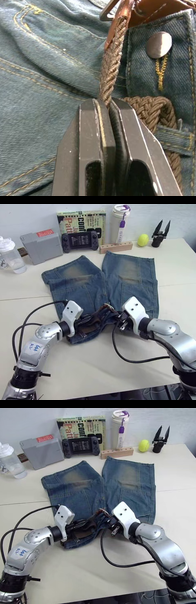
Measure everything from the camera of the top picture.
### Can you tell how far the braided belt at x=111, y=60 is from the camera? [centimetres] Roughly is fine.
Around 9 centimetres.

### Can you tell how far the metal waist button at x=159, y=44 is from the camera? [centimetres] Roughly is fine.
Around 11 centimetres.

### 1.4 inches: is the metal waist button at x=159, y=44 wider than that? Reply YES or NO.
NO.

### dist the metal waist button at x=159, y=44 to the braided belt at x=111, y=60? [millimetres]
Around 42 millimetres.

